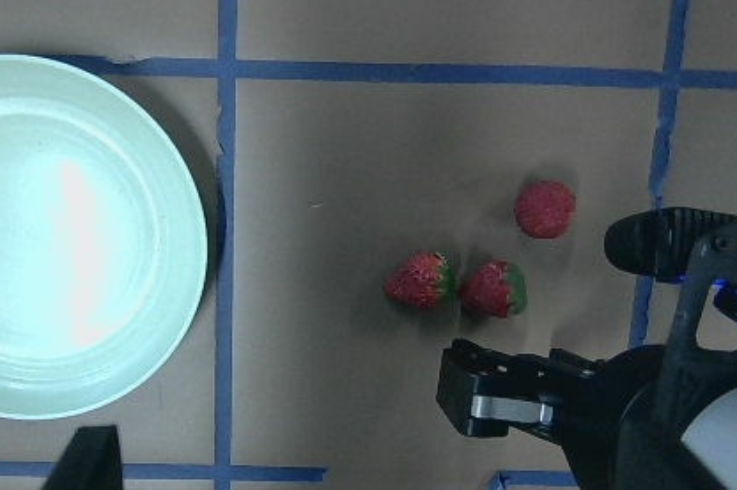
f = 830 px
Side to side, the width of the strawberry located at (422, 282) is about 32mm.
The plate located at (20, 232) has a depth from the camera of 451mm.
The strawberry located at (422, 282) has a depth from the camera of 436mm.
